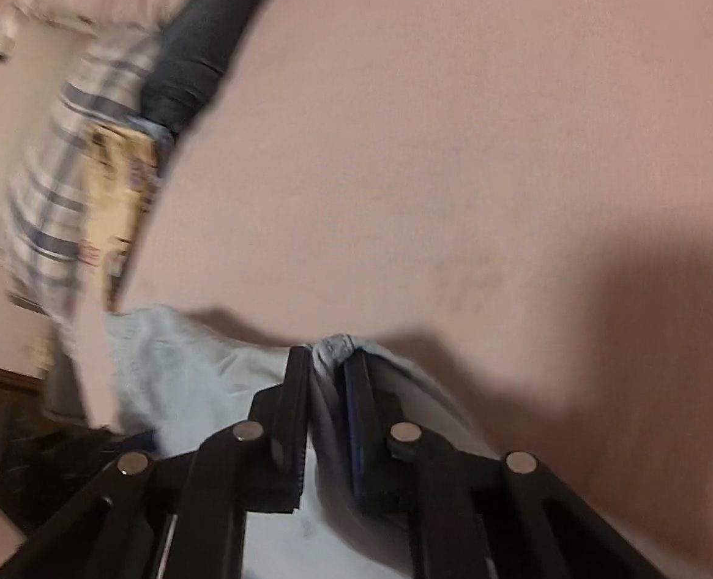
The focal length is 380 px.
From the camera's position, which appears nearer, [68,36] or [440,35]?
[440,35]

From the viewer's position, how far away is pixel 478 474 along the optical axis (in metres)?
0.069

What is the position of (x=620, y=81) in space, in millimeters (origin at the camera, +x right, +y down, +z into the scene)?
(116, -85, 112)

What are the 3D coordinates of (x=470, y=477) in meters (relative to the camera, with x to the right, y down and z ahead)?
(0.024, 0.039, 0.069)

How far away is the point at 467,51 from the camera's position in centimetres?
16.5

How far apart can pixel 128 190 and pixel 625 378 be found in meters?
0.470

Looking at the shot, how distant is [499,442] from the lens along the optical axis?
0.123 metres

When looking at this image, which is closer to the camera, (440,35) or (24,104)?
(440,35)

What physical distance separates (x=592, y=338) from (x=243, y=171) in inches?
10.30

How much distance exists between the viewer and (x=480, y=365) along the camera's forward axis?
13.5 cm

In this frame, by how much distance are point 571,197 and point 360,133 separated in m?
0.127

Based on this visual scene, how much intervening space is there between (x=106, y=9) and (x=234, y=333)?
2.565 feet

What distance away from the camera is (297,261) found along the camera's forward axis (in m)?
0.215

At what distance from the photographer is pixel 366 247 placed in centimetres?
18.5

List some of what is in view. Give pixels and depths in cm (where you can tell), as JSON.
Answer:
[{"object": "pants", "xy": [205, 390]}, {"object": "plaid cloth", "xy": [46, 182], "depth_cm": 49.7}]

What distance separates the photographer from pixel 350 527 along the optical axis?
10.8cm

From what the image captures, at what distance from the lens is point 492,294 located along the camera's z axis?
139 millimetres

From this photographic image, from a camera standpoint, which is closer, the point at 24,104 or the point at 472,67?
the point at 472,67
